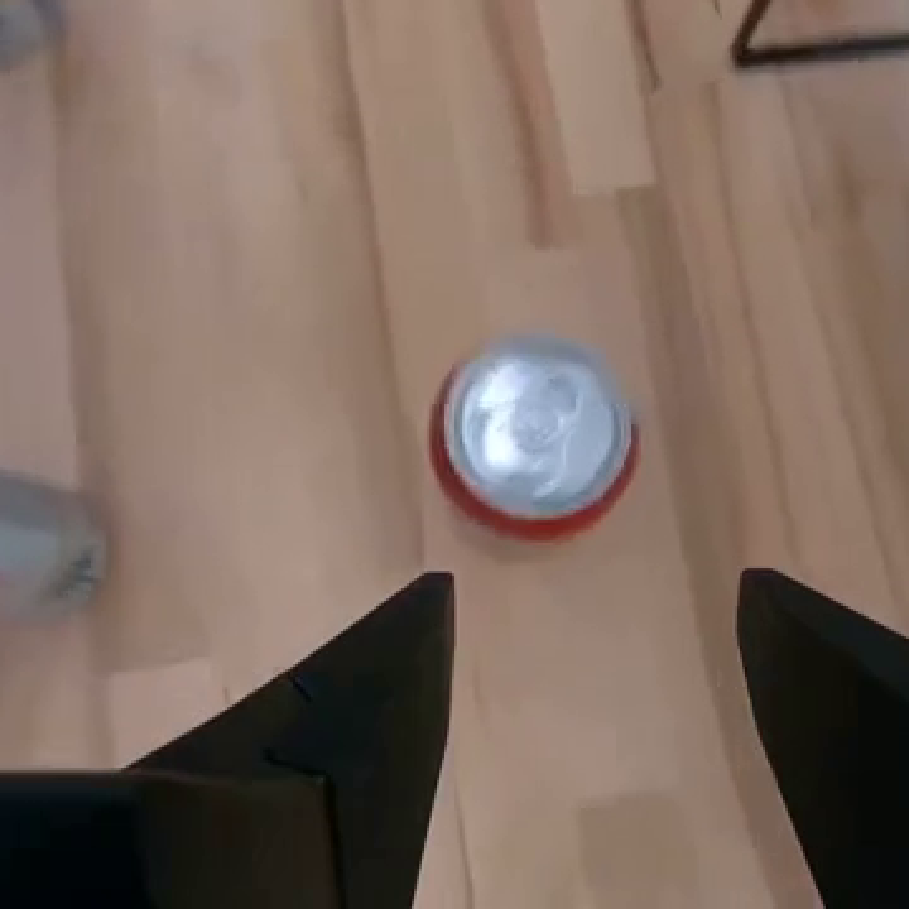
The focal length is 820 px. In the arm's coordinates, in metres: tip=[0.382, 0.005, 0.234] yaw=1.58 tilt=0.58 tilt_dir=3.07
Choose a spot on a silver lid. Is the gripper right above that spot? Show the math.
Silver lid: pixel (539, 412)
Going straight down, the gripper lands at: (524, 631)
Offset right in the image ≈ -0.001 m
Offset up in the image ≈ 0.061 m
Image right, in the arm's axes = (cos(yaw), sin(yaw)) = (cos(1.58), sin(1.58)) = (-0.009, 1.000)
Image up, in the arm's axes = (-sin(yaw), cos(yaw)) = (-1.000, -0.009)
Move = offset right * image right + offset up * image up = -0.001 * (-0.009, 1.000) + 0.061 * (-1.000, -0.009) = (-0.061, -0.002) m
New position = tip + move = (0.382, 0.005) + (-0.061, -0.002) = (0.321, 0.003) m
Distance to move = sqrt((-0.061)^2 + (-0.002)^2) = 0.061 m
Lined up (within 0.02 m)? 0.061 >= 0.02, so no
